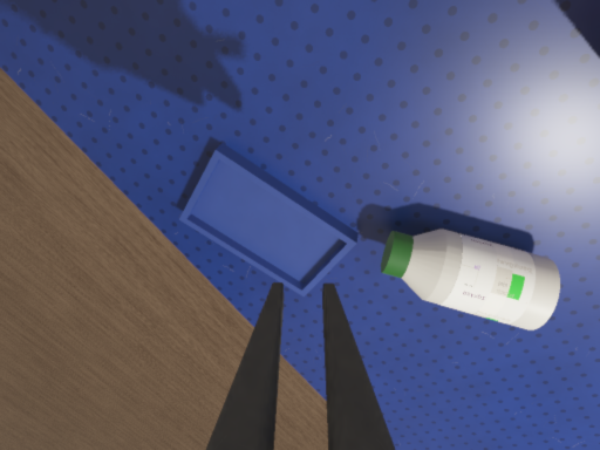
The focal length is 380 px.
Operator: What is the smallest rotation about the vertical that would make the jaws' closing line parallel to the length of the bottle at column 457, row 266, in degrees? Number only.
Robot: 10
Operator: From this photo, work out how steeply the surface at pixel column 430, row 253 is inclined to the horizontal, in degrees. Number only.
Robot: 60
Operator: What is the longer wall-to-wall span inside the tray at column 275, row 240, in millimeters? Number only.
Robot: 110
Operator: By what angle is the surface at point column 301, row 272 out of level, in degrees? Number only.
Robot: 0
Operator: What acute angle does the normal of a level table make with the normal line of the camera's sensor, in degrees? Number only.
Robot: 36
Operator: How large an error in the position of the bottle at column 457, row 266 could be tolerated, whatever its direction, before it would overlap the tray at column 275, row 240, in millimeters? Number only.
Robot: 20
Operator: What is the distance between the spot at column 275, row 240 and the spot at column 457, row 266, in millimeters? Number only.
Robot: 135
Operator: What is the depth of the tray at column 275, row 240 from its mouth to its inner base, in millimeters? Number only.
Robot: 8
